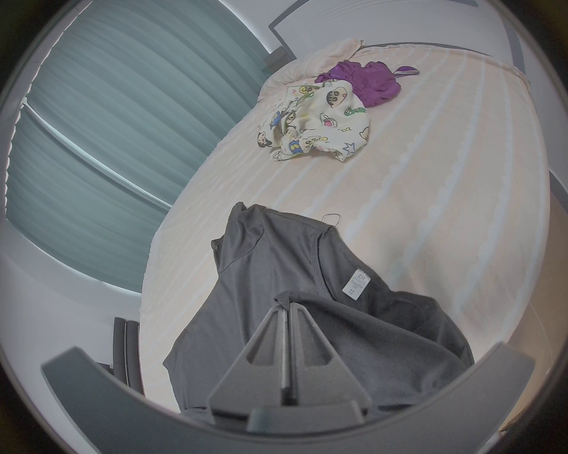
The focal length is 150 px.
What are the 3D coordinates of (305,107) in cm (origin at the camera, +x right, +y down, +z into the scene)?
(4.9, -26.4, 28.4)

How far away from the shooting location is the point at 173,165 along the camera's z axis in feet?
3.85

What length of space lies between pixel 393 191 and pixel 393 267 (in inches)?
4.05

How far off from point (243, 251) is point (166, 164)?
57.24 inches

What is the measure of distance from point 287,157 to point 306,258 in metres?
0.24

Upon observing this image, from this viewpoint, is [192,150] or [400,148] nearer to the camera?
[400,148]

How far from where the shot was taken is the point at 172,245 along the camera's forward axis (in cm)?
64.0

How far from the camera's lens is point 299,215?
24.9 cm

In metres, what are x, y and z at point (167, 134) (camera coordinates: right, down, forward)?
(-1.012, -0.805, 1.001)

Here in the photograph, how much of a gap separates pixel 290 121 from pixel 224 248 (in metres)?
0.32

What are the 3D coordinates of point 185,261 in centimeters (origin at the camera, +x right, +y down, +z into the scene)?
(-33.5, 11.7, 46.0)

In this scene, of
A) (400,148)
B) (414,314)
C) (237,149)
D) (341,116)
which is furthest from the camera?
(237,149)

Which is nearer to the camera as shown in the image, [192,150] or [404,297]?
[404,297]

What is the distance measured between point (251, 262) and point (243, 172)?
31.9cm

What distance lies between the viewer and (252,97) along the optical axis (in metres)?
1.18

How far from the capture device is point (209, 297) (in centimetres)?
29.6

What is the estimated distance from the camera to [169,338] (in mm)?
343

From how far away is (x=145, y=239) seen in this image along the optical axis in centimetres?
136.7

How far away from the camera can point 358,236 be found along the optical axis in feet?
0.61

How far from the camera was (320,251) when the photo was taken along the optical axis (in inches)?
7.89

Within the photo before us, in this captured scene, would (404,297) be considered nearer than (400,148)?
Yes

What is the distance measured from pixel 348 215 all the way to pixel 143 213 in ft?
6.06

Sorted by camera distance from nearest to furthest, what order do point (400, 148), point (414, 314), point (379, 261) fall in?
point (414, 314)
point (379, 261)
point (400, 148)
